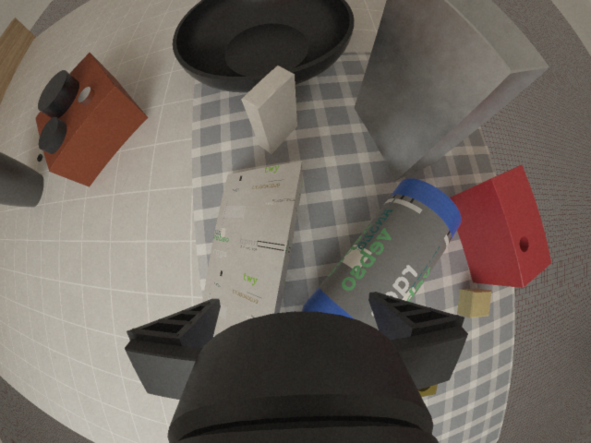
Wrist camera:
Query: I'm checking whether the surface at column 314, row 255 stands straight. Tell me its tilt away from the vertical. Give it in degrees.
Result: About 90°
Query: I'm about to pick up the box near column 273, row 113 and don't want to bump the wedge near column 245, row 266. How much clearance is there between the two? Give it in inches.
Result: About 1 inch
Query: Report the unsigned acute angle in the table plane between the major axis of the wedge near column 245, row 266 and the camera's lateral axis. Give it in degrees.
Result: About 80°
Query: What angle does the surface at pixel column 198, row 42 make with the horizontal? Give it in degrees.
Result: About 46°
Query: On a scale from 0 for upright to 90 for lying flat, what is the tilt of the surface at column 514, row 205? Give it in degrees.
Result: About 90°
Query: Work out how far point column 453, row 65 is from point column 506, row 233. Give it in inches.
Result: About 5 inches
